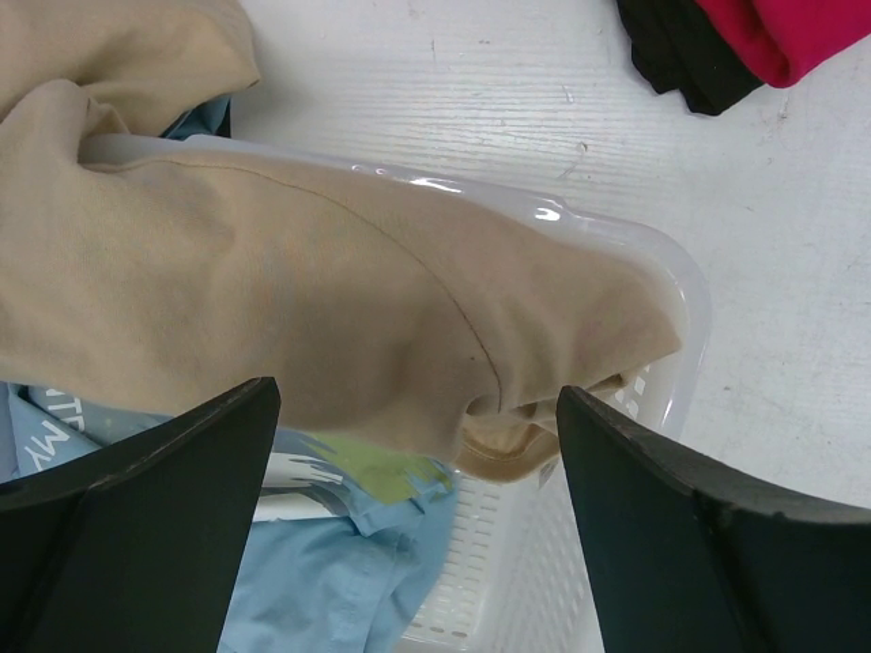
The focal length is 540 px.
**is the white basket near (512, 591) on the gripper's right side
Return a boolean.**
True

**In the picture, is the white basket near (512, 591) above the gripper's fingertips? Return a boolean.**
False

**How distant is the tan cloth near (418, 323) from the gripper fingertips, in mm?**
32

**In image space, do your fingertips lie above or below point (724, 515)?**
Above

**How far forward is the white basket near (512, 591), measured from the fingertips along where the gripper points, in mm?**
12

